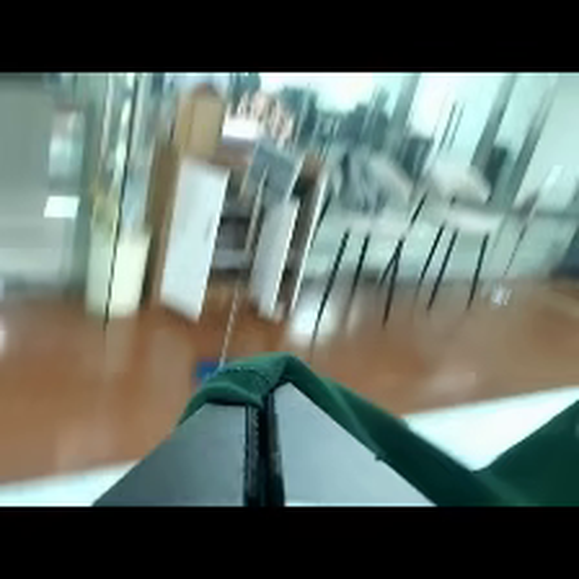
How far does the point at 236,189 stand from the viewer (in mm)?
3066

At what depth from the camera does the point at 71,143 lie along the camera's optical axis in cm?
272.5

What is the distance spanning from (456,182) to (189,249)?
1616mm

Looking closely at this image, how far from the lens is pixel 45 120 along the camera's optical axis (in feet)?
8.692

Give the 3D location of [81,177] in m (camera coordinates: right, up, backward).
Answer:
(-0.848, 0.552, -2.797)

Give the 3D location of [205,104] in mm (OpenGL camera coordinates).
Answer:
(-295, 896, -2853)

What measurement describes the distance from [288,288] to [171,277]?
2.038 ft

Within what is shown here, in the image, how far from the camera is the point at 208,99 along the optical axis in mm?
2850

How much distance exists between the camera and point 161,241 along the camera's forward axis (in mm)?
3084

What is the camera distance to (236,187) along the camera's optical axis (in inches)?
120.50

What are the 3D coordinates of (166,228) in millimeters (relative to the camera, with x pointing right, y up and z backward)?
(-506, 348, -3053)

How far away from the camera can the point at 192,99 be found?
282.6 cm

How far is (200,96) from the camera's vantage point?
2.836 meters

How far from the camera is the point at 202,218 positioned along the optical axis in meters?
3.001
